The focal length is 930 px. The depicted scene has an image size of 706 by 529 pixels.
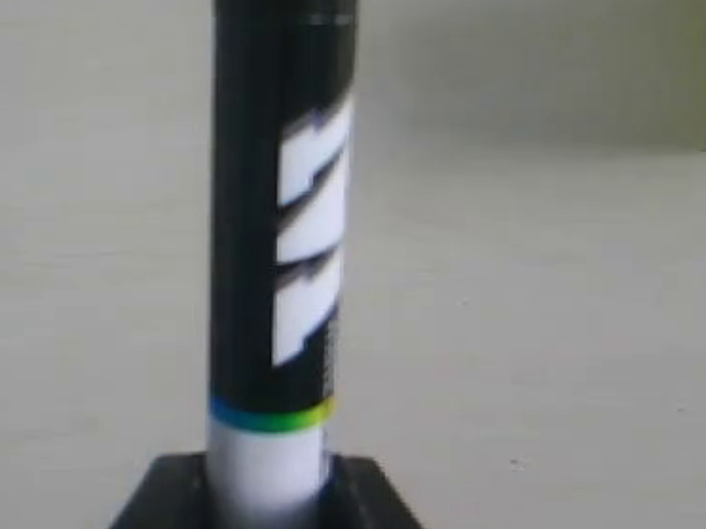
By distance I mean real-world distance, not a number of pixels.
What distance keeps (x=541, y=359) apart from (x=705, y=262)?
0.054 meters

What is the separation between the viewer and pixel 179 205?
0.325 metres

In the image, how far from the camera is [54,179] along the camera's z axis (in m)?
0.337

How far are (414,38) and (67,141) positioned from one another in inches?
5.16

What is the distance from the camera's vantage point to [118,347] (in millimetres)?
340

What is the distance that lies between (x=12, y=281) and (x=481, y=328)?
6.98 inches

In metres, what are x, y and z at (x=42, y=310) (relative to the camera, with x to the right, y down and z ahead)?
(-0.118, 0.017, 0.346)

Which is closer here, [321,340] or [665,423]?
[321,340]

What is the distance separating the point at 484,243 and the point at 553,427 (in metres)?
0.062

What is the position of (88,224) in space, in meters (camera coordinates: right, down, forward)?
(-0.097, -0.015, 0.336)

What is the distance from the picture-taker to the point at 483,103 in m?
0.293

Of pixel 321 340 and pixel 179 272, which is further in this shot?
pixel 179 272

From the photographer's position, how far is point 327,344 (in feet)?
0.335

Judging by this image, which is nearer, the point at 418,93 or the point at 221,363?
the point at 221,363

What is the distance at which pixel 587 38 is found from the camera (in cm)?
28.2

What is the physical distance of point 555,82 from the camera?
286mm

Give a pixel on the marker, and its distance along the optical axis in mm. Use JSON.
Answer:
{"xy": [283, 152], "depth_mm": 91}

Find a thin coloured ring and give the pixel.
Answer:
[272,419]

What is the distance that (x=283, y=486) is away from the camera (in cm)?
10.3
